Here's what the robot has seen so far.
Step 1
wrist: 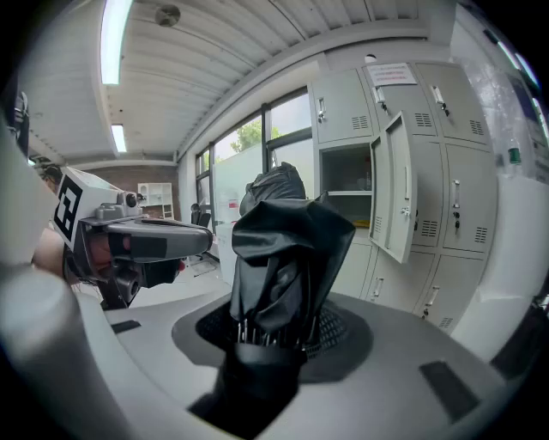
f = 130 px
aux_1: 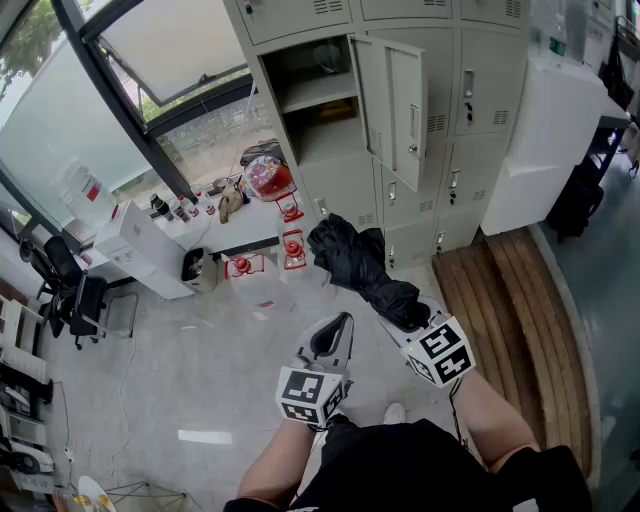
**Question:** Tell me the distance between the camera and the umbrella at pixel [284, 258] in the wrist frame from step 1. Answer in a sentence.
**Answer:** The umbrella at pixel [284, 258] in the wrist frame from step 1 appears at a camera distance of 0.07 metres.

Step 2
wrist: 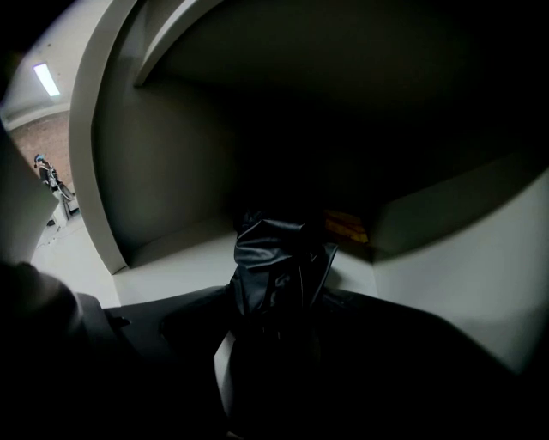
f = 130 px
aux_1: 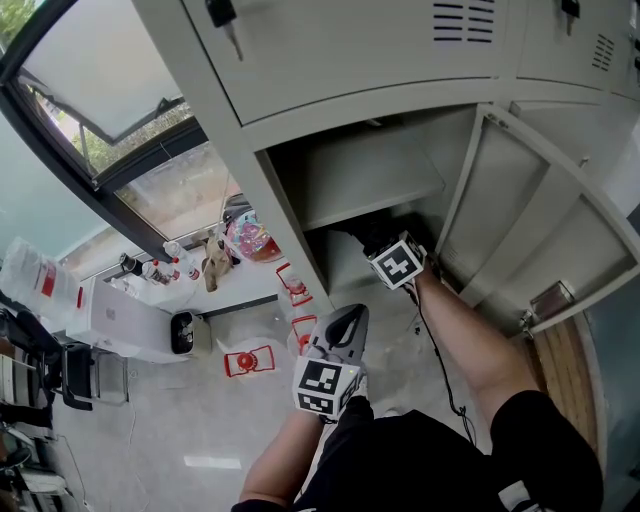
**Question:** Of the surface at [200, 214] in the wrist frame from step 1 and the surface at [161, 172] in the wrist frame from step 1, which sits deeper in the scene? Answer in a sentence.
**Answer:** Looking at the surface at [200, 214] in the wrist frame from step 1 and the surface at [161, 172] in the wrist frame from step 1, the one further back is the surface at [161, 172] in the wrist frame from step 1.

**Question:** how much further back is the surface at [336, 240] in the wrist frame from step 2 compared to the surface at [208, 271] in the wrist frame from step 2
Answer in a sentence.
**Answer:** Seen from the camera, the surface at [336, 240] in the wrist frame from step 2 lies further off than the surface at [208, 271] in the wrist frame from step 2 by about 0.12 metres.

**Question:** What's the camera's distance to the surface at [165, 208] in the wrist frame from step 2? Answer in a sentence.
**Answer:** The distance from the camera to the surface at [165, 208] in the wrist frame from step 2 comes out to 0.14 metres.

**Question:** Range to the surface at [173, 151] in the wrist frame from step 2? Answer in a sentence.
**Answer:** The camera is separated from the surface at [173, 151] in the wrist frame from step 2 by 0.13 metres.

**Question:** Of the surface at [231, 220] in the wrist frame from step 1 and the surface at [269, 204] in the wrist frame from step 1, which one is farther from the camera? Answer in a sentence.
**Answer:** Comparing the surface at [269, 204] in the wrist frame from step 1 with the surface at [231, 220] in the wrist frame from step 1, the object at greater depth is the surface at [231, 220] in the wrist frame from step 1.

